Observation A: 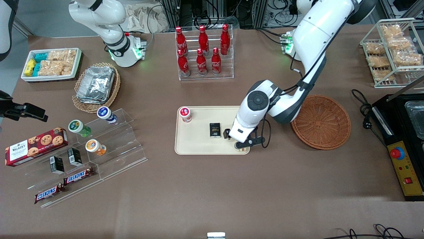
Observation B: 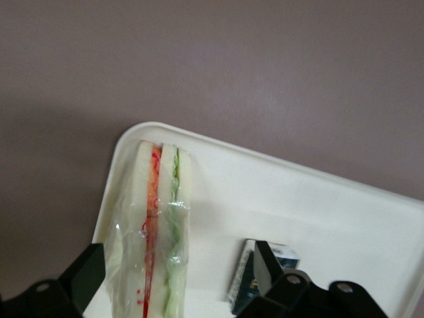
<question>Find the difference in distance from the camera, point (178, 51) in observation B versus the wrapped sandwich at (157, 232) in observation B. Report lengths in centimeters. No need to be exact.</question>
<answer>My estimate is 5 cm.</answer>
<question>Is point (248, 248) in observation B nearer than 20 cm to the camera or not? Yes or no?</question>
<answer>no</answer>
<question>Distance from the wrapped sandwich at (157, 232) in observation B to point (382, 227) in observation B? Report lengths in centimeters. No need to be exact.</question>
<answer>Roughly 26 cm in a straight line.</answer>
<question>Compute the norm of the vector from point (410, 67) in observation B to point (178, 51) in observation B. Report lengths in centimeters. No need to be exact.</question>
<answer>Straight line: 24 cm.</answer>
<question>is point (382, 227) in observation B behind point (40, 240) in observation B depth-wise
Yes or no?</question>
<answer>yes</answer>
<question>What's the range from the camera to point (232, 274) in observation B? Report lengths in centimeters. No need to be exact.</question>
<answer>Depth: 28 cm.</answer>
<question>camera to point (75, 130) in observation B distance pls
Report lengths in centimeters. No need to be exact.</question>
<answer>Maybe 23 cm.</answer>
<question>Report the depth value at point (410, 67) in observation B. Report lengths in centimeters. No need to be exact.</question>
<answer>I'd say 27 cm.</answer>
